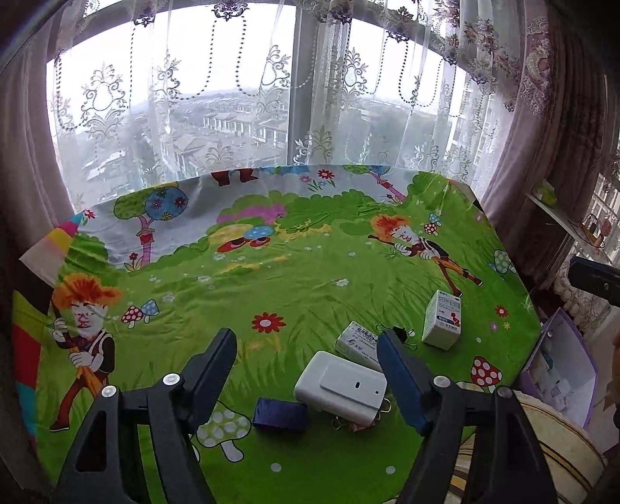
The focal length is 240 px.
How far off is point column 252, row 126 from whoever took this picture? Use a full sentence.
Along the camera's viewing axis, point column 252, row 126 is 50.3 centimetres out.
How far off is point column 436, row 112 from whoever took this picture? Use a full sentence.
Along the camera's viewing axis, point column 436, row 112 is 59.7 centimetres out.
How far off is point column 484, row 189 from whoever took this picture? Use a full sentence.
Along the camera's viewing axis, point column 484, row 189 is 87.0 centimetres out.
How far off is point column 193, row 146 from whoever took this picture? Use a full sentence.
Along the camera's viewing axis, point column 193, row 146 is 45.3 centimetres out.
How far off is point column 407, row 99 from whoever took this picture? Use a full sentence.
Along the camera's viewing axis, point column 407, row 99 is 53.1 centimetres out.
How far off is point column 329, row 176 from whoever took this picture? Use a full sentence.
Along the camera's viewing axis, point column 329, row 176 is 58.6 centimetres out.
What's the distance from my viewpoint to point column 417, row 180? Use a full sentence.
The estimated depth of point column 417, row 180 from the camera is 54.3 centimetres.
